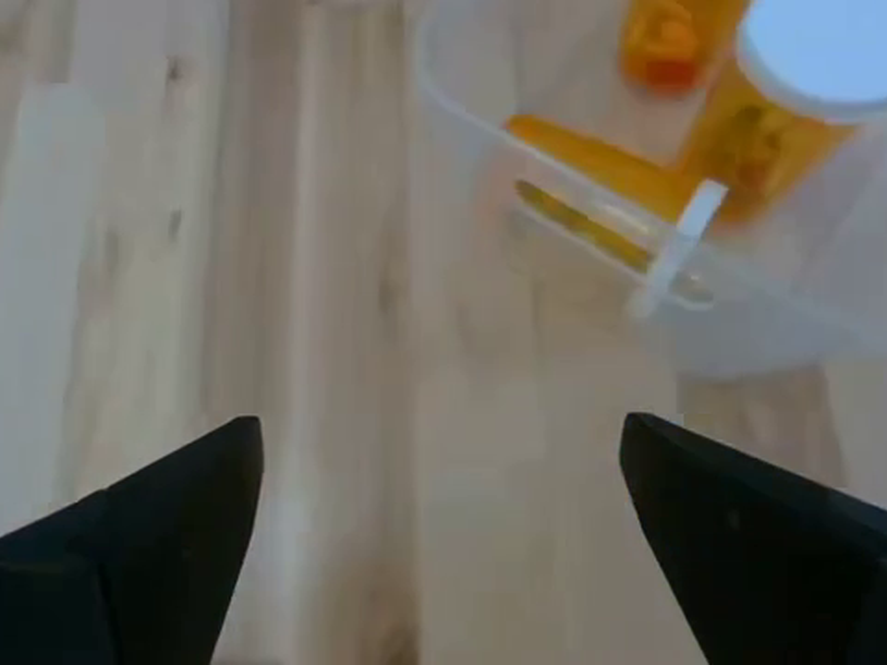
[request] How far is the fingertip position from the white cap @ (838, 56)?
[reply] 0.141 m.
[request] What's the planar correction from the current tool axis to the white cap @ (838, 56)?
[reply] Right 0.101 m / up 0.071 m.
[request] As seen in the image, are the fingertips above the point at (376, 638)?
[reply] Yes.
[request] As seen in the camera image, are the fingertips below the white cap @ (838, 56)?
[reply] Yes.
